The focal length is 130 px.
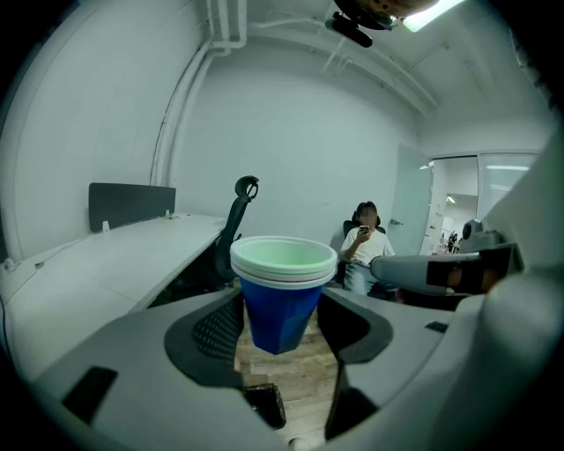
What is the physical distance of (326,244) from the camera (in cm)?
171.8

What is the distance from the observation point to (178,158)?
40.50 inches

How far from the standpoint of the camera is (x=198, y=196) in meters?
1.249

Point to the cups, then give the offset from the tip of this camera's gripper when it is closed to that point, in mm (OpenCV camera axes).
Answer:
(279,295), offset (-9, -19, -49)

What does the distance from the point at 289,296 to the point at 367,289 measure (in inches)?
47.90

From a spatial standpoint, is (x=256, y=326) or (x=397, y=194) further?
(x=397, y=194)

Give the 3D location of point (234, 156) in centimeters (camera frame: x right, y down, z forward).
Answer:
(-48.2, -71.8, 125.7)

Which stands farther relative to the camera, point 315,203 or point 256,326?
point 315,203

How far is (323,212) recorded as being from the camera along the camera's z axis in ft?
5.308

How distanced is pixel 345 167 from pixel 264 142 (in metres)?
1.041

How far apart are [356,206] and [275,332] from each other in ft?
6.312

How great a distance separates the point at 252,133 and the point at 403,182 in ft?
7.723

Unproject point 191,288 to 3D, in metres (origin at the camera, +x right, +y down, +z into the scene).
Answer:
(-0.915, 0.648, 1.141)

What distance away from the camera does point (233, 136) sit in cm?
120.3

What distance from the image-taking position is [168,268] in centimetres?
33.8

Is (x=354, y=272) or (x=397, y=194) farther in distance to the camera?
(x=397, y=194)

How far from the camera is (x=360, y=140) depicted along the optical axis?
4.851ft

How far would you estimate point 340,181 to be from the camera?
1.559 metres
